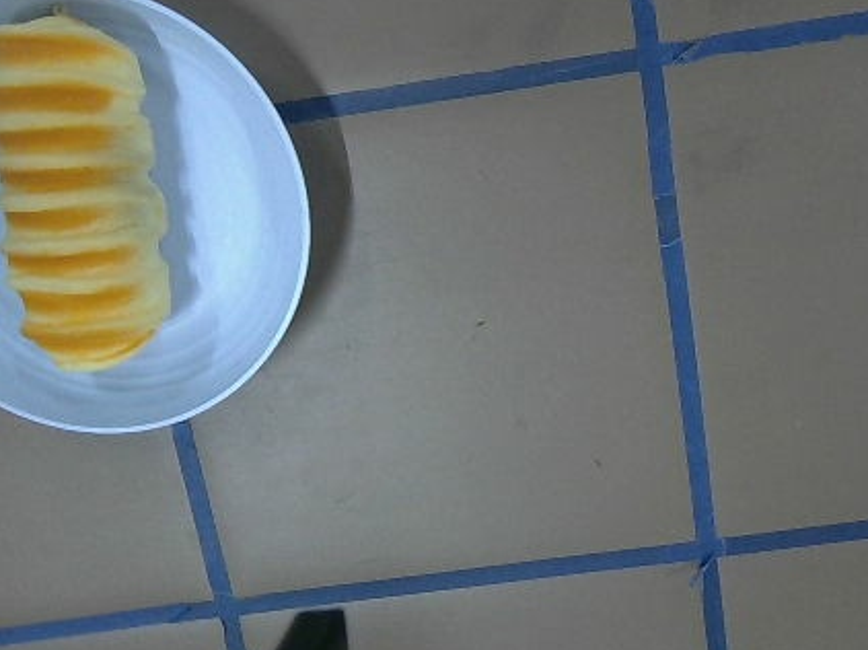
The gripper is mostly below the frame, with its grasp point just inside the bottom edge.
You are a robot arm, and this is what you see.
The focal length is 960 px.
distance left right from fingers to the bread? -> 213mm to the left
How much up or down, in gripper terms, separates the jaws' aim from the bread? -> 87mm up
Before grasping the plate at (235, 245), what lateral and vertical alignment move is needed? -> 164mm to the left, then 43mm up
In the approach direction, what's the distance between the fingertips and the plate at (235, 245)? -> Roughly 290mm
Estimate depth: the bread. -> Roughly 394mm
